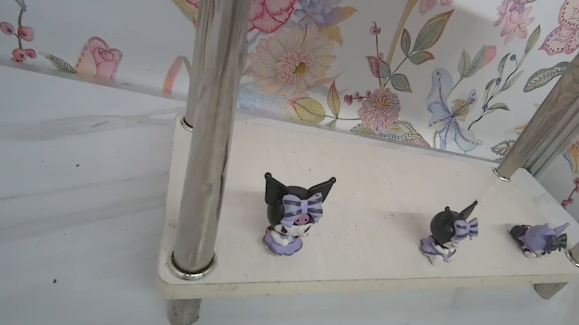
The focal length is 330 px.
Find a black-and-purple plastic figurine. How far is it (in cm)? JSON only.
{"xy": [293, 202], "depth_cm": 22.4}
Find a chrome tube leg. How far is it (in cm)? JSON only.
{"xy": [551, 118], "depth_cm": 47.7}
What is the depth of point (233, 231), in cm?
26.1
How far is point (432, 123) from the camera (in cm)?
71.0
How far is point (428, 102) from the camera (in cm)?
67.3
